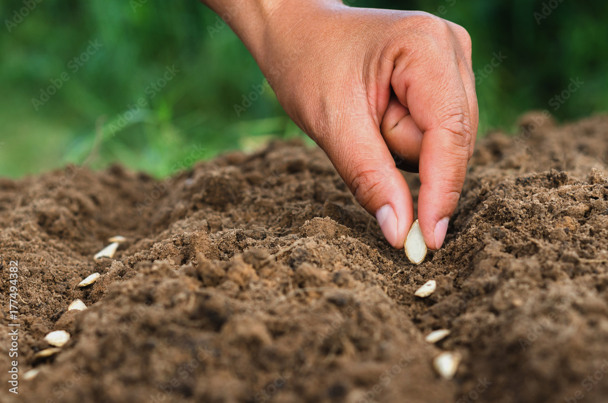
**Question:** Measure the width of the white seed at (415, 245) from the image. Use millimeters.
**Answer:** 9

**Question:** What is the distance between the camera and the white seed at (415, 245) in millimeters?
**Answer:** 265

